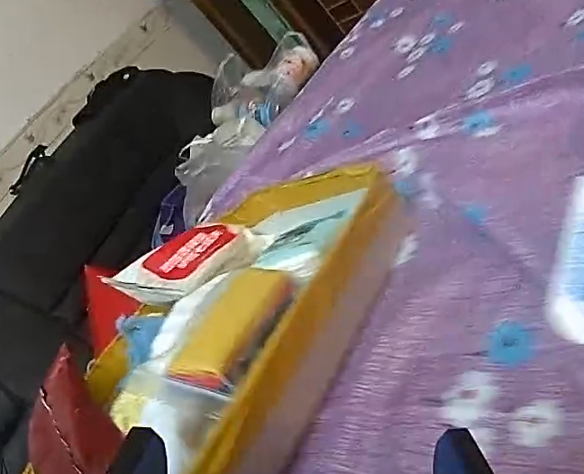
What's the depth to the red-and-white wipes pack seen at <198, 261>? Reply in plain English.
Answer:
From the viewpoint of this photo, the red-and-white wipes pack seen at <198, 261> is 37.1 centimetres away.
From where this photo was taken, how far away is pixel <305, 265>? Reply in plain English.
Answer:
In camera coordinates, pixel <305, 265> has a depth of 29.9 centimetres.
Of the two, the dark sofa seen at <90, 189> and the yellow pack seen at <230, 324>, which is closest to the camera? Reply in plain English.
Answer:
Of the dark sofa seen at <90, 189> and the yellow pack seen at <230, 324>, the shallower in depth is the yellow pack.
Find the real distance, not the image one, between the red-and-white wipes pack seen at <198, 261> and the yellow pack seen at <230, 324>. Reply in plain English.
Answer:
The yellow pack seen at <230, 324> lies at a distance from the red-and-white wipes pack seen at <198, 261> of about 11.4 centimetres.
